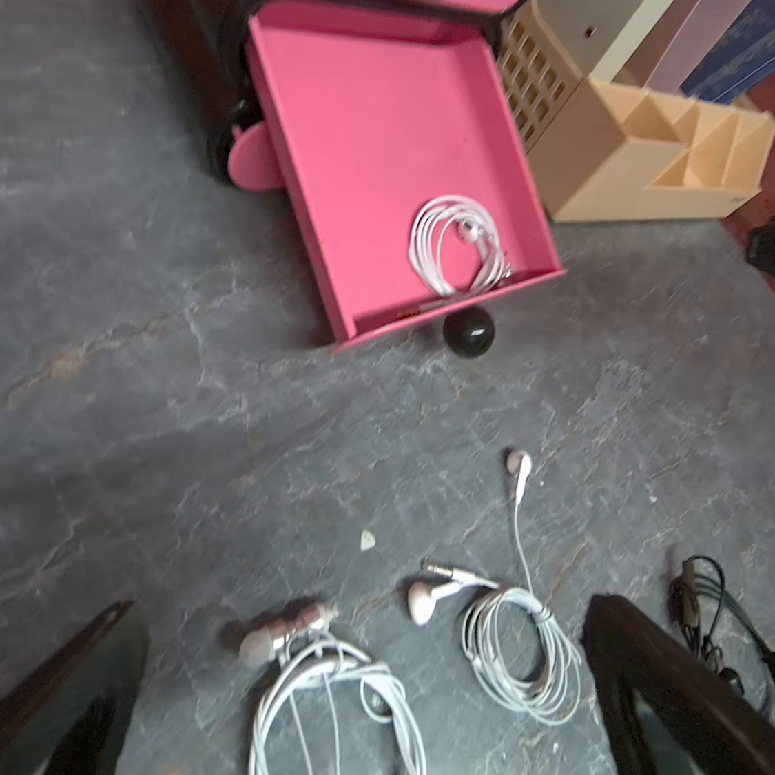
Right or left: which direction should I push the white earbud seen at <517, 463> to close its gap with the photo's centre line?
left
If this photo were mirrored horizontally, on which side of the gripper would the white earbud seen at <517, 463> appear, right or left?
left
